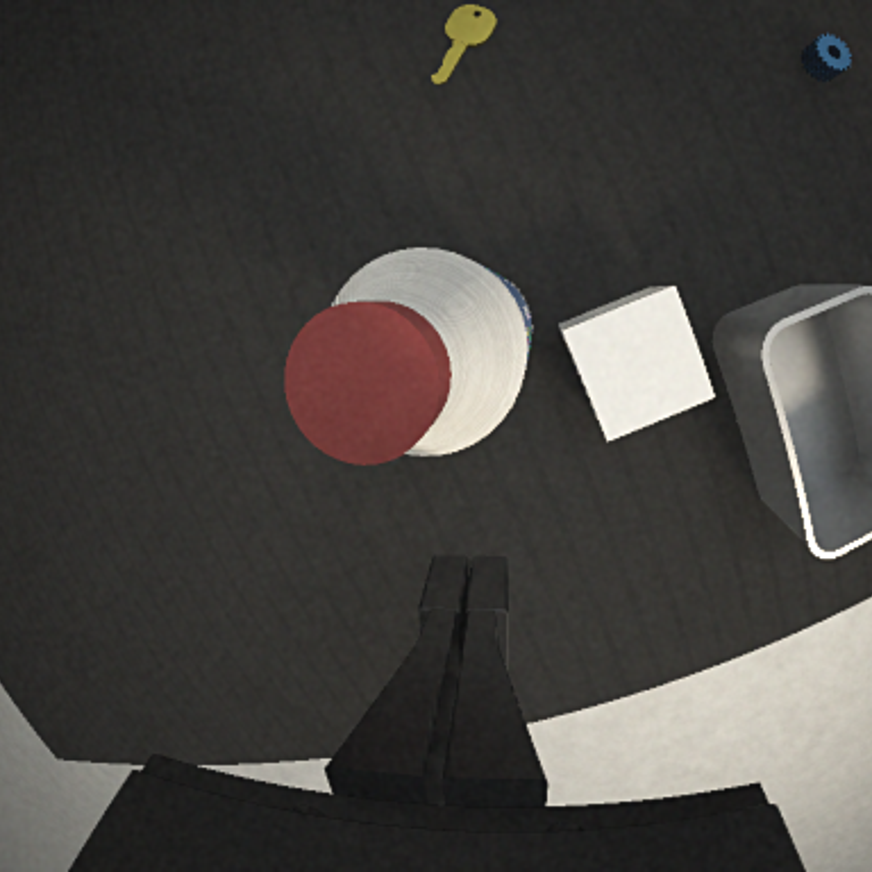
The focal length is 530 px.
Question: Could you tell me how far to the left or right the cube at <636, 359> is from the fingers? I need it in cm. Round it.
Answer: About 6 centimeters right, I think.

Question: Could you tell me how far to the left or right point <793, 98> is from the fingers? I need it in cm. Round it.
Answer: About 16 centimeters right, I think.

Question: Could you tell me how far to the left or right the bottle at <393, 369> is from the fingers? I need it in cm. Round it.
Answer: About 1 centimeter left, I think.

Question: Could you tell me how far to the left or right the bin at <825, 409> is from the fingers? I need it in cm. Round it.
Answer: About 18 centimeters right, I think.

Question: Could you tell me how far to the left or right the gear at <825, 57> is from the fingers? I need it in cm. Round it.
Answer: About 17 centimeters right, I think.

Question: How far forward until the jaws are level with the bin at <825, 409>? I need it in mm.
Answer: 127 millimeters in the pointing direction.

